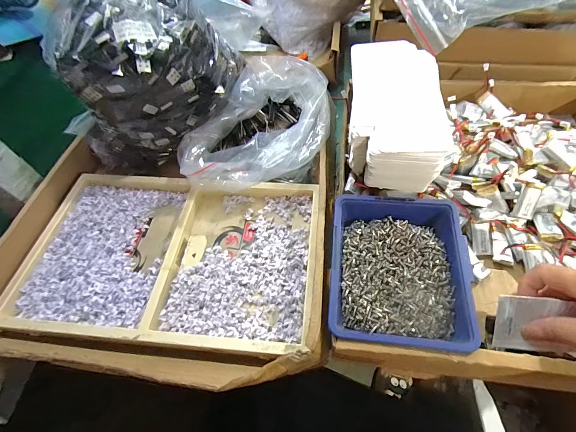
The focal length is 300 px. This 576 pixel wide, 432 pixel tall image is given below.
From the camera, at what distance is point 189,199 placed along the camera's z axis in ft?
1.250

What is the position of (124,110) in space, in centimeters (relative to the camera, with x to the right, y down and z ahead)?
(-18.9, -12.2, 34.9)

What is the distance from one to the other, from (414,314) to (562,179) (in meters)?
0.252

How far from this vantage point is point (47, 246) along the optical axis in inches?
14.31

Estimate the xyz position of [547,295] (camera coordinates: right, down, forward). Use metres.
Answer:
(0.231, 0.071, 0.263)

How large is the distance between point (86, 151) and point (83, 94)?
0.416ft

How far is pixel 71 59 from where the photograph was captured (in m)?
0.292

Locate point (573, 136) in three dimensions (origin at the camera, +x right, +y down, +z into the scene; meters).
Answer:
(0.372, -0.104, 0.373)

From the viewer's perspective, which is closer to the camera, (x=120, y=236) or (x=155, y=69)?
(x=155, y=69)

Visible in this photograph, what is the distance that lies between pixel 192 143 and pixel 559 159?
43.2cm

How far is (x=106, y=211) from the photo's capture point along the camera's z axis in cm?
38.4

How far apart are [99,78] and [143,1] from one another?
0.108 meters

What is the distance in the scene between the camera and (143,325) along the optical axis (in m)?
0.300

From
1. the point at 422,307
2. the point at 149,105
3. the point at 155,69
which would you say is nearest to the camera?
the point at 422,307

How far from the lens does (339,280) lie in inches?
11.20

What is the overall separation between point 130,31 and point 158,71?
4.2 centimetres

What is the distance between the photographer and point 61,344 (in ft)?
1.029

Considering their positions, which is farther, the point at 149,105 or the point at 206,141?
the point at 206,141

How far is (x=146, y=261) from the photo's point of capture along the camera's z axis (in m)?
0.359

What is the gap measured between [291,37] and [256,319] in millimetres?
506

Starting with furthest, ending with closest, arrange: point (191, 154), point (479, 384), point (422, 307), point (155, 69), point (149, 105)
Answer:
point (479, 384), point (191, 154), point (149, 105), point (155, 69), point (422, 307)

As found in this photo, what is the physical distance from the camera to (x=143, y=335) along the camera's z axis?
29.7 cm

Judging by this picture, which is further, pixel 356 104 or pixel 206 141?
pixel 206 141
